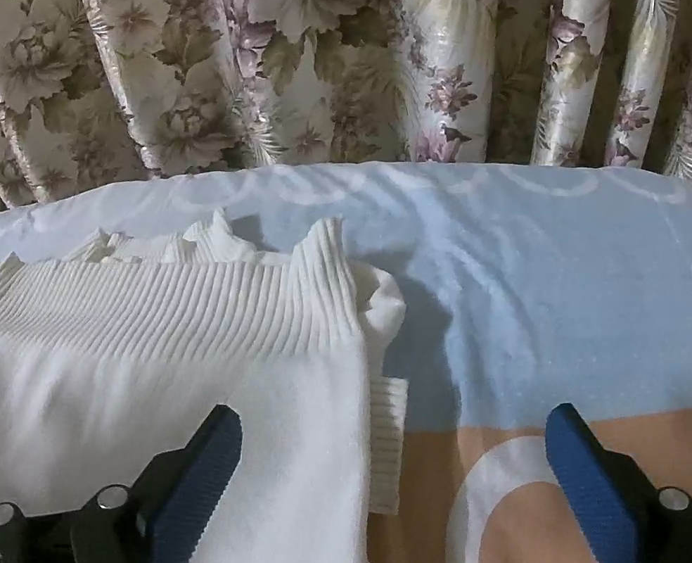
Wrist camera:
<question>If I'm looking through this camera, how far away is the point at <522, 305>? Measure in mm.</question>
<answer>Roughly 250 millimeters</answer>
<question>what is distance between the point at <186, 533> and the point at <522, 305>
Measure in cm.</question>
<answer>Roughly 22.7 centimeters</answer>
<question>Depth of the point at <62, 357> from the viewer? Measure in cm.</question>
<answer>Roughly 26.0 centimeters</answer>
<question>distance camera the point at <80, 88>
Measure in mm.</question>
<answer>Roughly 557 millimeters</answer>
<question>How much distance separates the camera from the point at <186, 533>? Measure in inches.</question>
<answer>Roughly 3.1 inches</answer>
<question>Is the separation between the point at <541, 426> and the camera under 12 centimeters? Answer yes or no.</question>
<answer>No</answer>
